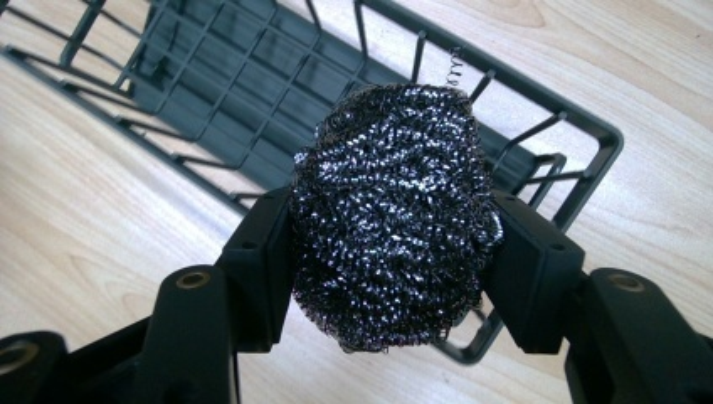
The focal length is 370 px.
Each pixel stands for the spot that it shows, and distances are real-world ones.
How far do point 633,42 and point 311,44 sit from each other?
18.6cm

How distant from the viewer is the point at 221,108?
0.695 feet

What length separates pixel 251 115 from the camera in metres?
0.208

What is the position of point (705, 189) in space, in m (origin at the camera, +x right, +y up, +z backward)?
(0.199, 0.008, -0.206)

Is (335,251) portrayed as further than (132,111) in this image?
No

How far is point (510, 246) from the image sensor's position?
80 millimetres

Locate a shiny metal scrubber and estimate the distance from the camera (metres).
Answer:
[390, 209], 0.069 metres

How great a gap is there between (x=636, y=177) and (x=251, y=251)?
231 millimetres

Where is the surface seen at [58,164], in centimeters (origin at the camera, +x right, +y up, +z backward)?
(-20.6, 2.7, -25.1)

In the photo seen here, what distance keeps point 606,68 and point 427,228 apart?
211 mm

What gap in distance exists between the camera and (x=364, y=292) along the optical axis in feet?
0.235

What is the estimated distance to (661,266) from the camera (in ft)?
0.681

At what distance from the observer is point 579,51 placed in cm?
21.3

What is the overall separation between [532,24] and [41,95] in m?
0.327

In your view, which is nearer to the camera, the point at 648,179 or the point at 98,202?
the point at 648,179

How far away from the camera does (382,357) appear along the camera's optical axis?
0.737 ft

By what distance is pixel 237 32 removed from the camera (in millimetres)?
208

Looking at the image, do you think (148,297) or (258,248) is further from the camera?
(148,297)
